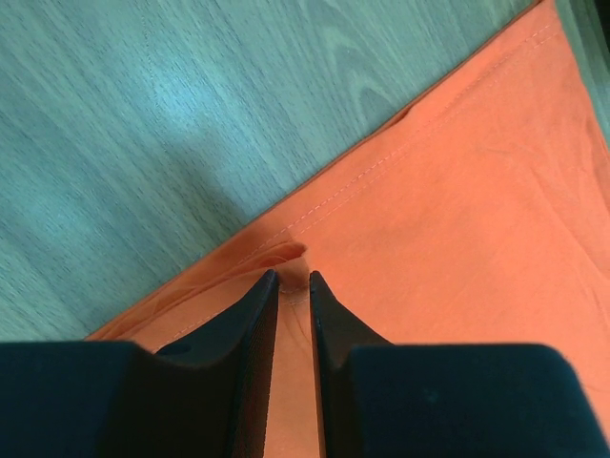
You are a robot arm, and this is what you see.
The point at (148, 257) has a depth from the camera of 0.156 m.
Of the point at (534, 243) and the point at (295, 266), the camera is farther from the point at (534, 243).
The point at (51, 51) has a depth from the camera of 0.133 m.
Measured from the camera, the point at (153, 59) is 0.143 m away.
The camera sees the point at (92, 191) at a depth of 0.145 m.
